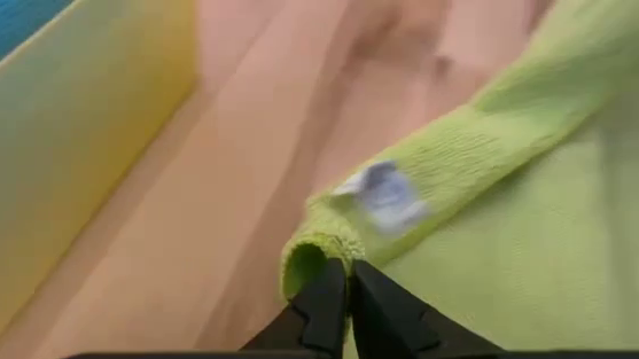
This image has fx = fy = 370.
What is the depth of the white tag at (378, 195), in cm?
13.7
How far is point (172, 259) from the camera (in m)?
0.136
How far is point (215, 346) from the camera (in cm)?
12.3
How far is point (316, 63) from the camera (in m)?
0.187
